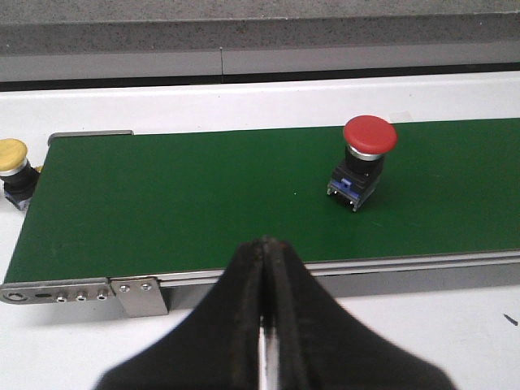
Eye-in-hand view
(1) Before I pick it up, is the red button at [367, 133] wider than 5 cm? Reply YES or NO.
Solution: NO
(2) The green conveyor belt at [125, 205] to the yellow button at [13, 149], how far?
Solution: 12.3 cm
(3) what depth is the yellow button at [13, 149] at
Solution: 36.1 cm
